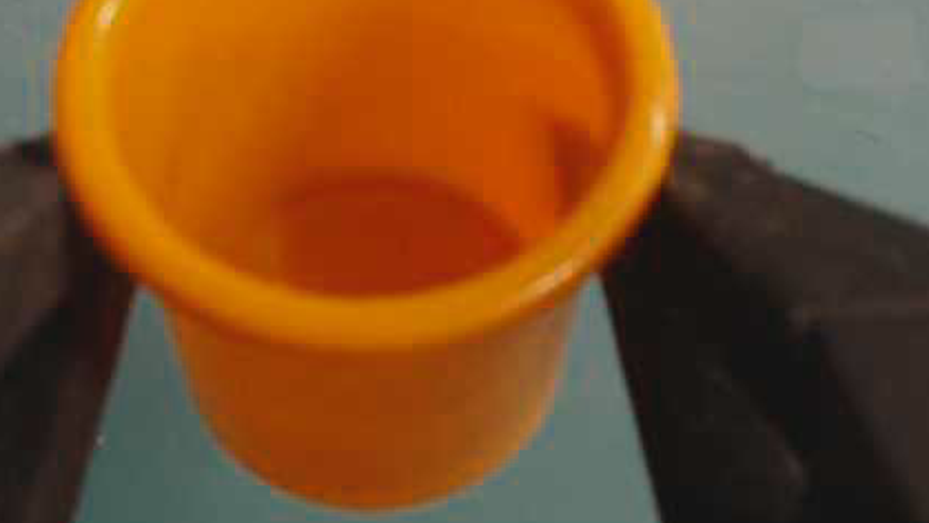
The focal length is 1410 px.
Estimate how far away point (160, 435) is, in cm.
24.5
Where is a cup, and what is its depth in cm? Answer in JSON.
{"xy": [369, 78], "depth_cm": 15.8}
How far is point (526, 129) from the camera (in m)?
0.154
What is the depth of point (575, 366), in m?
0.253
